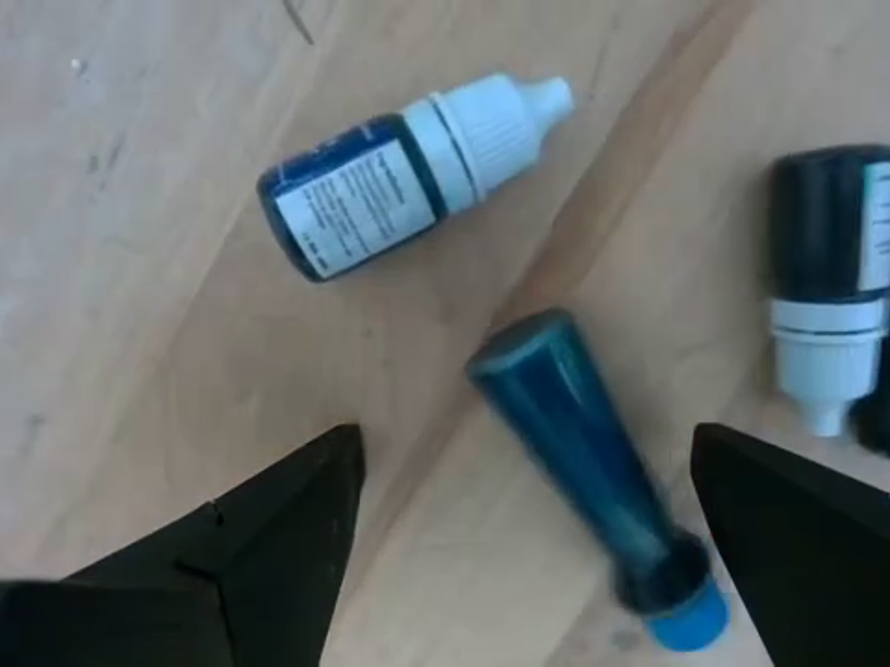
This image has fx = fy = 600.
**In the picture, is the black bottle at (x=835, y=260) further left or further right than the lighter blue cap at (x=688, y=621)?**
Right.

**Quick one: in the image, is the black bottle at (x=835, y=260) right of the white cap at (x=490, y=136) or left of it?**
Right.

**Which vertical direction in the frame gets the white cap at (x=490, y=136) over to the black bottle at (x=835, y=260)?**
Down.

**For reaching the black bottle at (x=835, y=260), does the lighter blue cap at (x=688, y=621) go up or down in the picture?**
Up.

